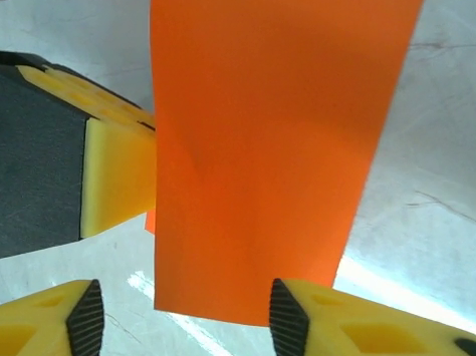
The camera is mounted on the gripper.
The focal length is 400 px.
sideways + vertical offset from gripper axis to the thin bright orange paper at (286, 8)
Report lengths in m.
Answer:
Aligning the claw with the thin bright orange paper at (286, 8) in the gripper frame takes 0.037 m right and 0.056 m up.
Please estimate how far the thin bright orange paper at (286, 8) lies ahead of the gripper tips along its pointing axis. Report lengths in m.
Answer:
About 0.084 m along the axis.
